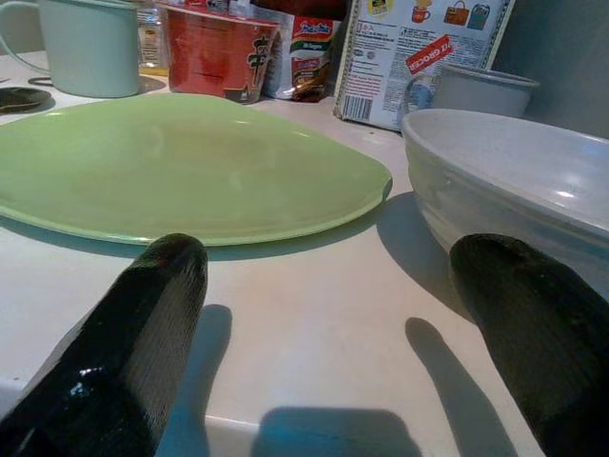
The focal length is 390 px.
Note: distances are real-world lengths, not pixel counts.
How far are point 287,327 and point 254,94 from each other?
0.359 m

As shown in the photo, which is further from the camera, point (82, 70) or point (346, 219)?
point (82, 70)

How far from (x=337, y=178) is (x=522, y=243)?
0.168 meters

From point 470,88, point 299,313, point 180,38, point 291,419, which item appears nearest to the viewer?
point 291,419

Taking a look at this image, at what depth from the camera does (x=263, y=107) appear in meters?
0.446

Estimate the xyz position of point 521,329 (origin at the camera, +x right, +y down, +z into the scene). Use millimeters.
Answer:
(43, 21, 75)

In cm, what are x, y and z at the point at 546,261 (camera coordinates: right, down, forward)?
(5.0, 0.8, 7.8)

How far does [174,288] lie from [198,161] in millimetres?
196

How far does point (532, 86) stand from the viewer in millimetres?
326

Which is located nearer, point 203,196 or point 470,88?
point 203,196

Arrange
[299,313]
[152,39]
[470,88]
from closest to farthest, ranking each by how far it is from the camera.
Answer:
[299,313], [470,88], [152,39]

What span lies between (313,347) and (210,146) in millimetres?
197

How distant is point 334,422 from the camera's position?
0.376 feet

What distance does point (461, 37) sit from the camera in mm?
379

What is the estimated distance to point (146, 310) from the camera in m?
0.065

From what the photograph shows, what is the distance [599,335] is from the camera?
60mm

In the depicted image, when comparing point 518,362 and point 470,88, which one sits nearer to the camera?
point 518,362

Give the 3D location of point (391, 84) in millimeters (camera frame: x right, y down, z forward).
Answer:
(93, -151, 413)

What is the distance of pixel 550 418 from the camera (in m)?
0.069

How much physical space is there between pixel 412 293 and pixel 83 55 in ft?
1.172

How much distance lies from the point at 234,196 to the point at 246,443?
136 millimetres

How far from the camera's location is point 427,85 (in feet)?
1.326

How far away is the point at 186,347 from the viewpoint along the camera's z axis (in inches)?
3.33
